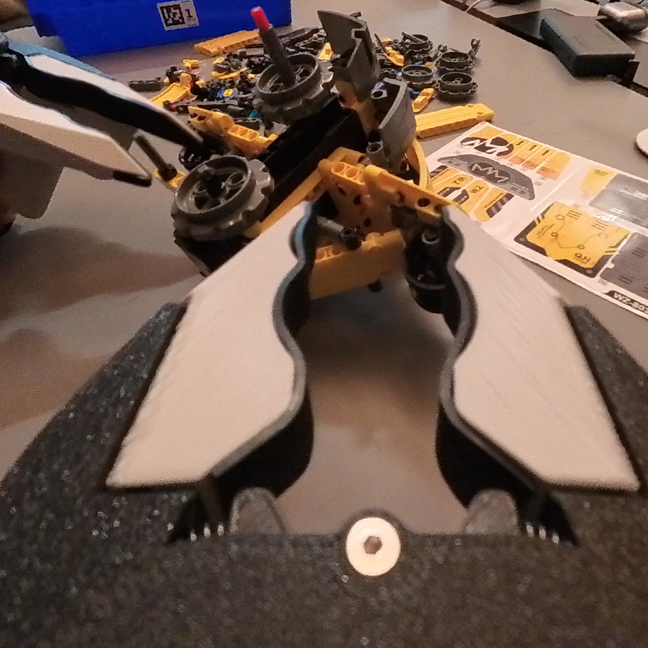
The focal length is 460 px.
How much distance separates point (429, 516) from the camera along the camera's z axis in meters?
0.179

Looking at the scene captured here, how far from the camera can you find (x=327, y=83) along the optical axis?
0.621 ft

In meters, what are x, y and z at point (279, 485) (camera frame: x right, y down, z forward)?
(-0.006, 0.024, 0.079)

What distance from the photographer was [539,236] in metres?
0.263

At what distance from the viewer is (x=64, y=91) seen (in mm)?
256

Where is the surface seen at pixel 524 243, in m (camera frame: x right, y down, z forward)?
(0.123, -0.050, 0.262)

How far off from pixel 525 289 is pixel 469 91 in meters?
0.367

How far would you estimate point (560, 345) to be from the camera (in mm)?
80

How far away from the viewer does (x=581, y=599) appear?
50 millimetres

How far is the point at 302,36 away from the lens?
1.616ft

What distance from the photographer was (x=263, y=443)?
7.2 cm

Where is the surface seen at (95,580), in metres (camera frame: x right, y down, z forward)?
(-0.025, 0.028, 0.062)

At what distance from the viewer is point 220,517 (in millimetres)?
73

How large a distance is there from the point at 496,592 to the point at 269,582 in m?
0.024
